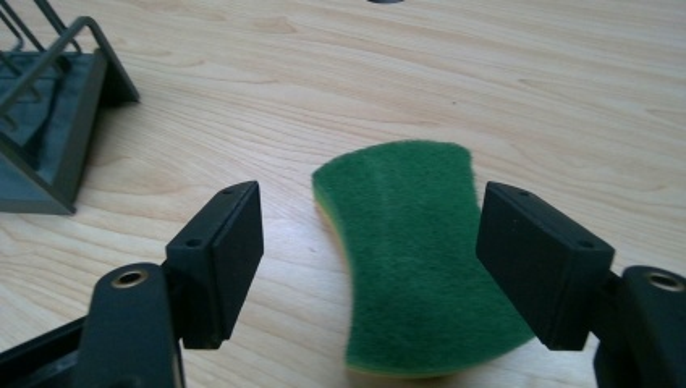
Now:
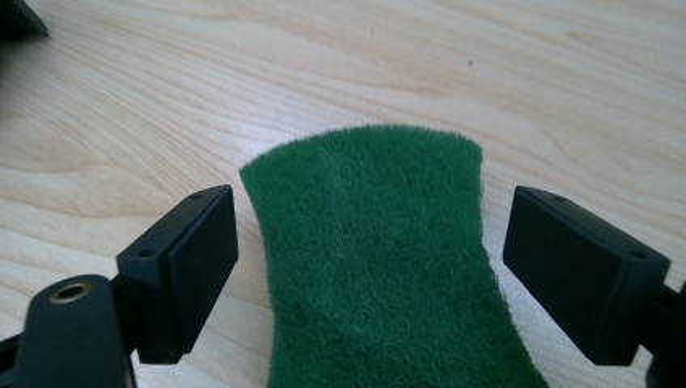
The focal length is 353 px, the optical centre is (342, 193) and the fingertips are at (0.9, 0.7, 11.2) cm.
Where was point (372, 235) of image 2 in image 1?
[407, 205]
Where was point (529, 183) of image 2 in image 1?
[503, 178]
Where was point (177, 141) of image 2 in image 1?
[249, 167]
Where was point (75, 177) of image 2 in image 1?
[176, 196]
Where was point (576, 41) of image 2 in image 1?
[526, 85]
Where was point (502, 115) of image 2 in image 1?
[481, 136]
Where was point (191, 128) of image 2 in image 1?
[258, 158]
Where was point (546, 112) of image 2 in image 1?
[511, 132]
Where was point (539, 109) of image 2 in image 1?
[506, 130]
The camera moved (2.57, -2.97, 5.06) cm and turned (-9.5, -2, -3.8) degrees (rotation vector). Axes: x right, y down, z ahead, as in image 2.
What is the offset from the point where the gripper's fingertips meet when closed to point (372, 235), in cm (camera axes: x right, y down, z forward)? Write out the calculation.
Match in image 1: (407, 205)
Lens distortion: small
Without the rotation = (407, 205) rotated by (9.5, 2, 3.8) degrees = (421, 151)
Disparity in y = 151 - 235 = -84 px
Pixels from centre = 151 - 193 = -42 px
Depth = (focal length * move down - pixels from centre * move ahead) / disparity = (353 * (-2.97) - (-42) * 5.06) / (-84) = (-1048.41 - (-212.52)) / (-84) = -835.89 / (-84) = 10.0 cm
Right of the camera = (x - centre x) * depth / focal length = (372 - 342) * 10.0 / 353 = 0.8 cm
Down from the camera = (y - centre y) * depth / focal length = (235 - 193) * 10.0 / 353 = 1.2 cm
Offset = (right, down, depth) - fingertips = (0.8, 1.2, 10.0) - (0.9, 0.7, 11.2) = (-0.1, 0.5, -1.2) cm
Is that point where the fingertips would close? yes
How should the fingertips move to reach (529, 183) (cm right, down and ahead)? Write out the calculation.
Match in image 1: (503, 178)
Lens distortion: small
Without the rotation = (503, 178) rotated by (9.5, 2, 3.8) degrees = (524, 129)
Disparity in y = 129 - 183 = -54 px
Pixels from centre = 129 - 193 = -64 px
Depth = (focal length * move down - pixels from centre * move ahead) / disparity = (353 * (-2.97) - (-64) * 5.06) / (-54) = (-1048.41 - (-323.84)) / (-54) = -724.57 / (-54) = 13.4 cm
Right of the camera = (x - centre x) * depth / focal length = (529 - 342) * 13.4 / 353 = 7.1 cm
Down from the camera = (y - centre y) * depth / focal length = (183 - 193) * 13.4 / 353 = -0.4 cm
Offset = (right, down, depth) - fingertips = (7.1, -0.4, 13.4) - (0.9, 0.7, 11.2) = (6.2, -1.1, 2.2) cm
Is that point where the fingertips would close? no
